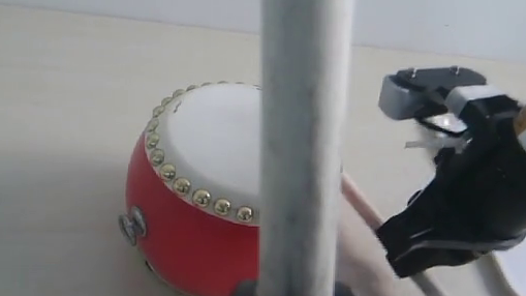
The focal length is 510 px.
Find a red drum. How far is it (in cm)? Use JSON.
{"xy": [191, 220], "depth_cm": 28.2}
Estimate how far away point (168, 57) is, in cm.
54.3
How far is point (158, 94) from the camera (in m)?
0.49
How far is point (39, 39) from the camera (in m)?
0.50
